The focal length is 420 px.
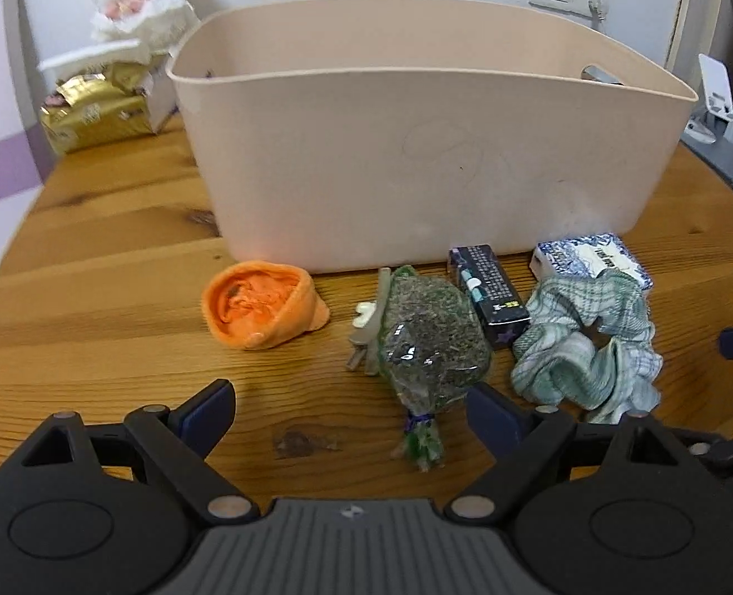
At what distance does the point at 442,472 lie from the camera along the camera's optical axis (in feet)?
0.512

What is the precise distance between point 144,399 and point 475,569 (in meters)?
0.174

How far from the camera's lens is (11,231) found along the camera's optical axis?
1.562 ft

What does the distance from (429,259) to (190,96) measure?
0.140 m

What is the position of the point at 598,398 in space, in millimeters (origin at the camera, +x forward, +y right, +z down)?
(145, 93, 41)

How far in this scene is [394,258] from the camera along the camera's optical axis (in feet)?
0.688

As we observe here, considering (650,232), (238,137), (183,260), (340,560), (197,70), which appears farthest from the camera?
(650,232)

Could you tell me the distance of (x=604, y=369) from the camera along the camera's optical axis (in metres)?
0.140

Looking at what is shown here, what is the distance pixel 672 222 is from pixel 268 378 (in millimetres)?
327

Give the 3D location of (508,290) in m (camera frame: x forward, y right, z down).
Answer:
(0.190, 0.067, -0.003)

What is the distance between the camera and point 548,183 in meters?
0.182

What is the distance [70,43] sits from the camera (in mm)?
405

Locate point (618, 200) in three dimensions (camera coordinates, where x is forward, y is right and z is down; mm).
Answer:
(204, 146, -55)

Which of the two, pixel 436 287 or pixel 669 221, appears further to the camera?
pixel 669 221

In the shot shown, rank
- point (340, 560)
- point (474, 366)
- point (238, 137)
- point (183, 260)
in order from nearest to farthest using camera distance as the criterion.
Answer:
point (340, 560), point (238, 137), point (474, 366), point (183, 260)

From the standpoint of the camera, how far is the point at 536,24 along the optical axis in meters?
0.282

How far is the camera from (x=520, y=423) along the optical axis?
0.103 meters

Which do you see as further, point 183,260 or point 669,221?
point 669,221

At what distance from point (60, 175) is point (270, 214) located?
30.0 centimetres

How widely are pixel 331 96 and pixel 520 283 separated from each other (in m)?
0.148

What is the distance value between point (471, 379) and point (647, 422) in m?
0.085

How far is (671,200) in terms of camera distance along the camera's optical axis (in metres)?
0.294

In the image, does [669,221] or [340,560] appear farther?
[669,221]
